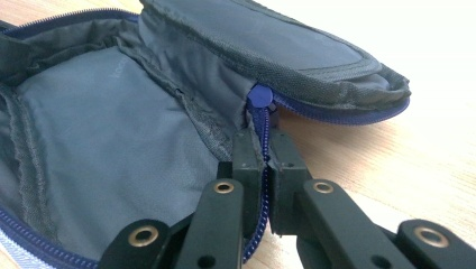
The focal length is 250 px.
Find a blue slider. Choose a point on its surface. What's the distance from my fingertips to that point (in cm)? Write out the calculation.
Where the fingertips would meet: pixel (256, 148), depth ≈ 11.2 cm
Blue slider: pixel (261, 96), depth ≈ 10.8 cm
Forward = object depth − fingertip depth = 10.8 − 11.2 = -0.4 cm
Right of the fingertips ≈ 0.2 cm
Down from the fingertips ≈ -2.3 cm
Straight-line distance = √(forward² + right² + down²) = √((-0.4)² + 0.2² + (-2.3)²) = 2.3 cm
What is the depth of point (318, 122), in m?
0.167
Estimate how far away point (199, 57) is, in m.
0.150
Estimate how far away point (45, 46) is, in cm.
19.1
